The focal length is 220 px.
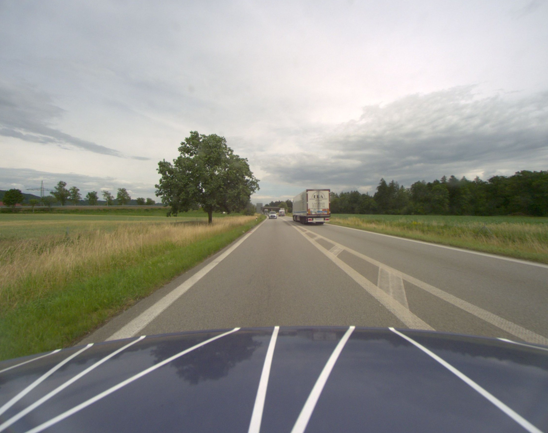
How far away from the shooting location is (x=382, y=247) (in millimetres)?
9823

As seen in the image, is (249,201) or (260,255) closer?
(260,255)

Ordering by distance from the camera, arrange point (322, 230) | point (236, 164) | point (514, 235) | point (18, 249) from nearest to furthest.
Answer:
1. point (18, 249)
2. point (514, 235)
3. point (322, 230)
4. point (236, 164)

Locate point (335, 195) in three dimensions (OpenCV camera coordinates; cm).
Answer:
(615, -214, 2224)

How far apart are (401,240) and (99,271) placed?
42.8 ft

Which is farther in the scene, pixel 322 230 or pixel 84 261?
pixel 322 230

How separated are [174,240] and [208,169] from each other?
15625 millimetres

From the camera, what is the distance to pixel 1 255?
824cm

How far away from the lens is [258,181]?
1185 inches

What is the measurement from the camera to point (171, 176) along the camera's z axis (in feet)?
81.4

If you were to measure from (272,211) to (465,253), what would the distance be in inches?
1960

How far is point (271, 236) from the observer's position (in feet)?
49.6

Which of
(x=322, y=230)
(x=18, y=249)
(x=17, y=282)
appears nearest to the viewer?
(x=17, y=282)

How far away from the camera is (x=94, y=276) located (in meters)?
6.23

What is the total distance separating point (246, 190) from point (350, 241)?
15.7 meters

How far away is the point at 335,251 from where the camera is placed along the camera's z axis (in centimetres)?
896

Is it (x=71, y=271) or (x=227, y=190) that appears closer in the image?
(x=71, y=271)

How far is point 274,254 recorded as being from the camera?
28.7 ft

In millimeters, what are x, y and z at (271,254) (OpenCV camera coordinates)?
(-95, 1488, 8858)

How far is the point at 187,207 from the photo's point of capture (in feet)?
80.8

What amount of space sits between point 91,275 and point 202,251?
3.33m

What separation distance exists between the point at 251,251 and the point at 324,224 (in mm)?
14225

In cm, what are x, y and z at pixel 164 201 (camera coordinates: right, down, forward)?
(-1183, -162, 2424)
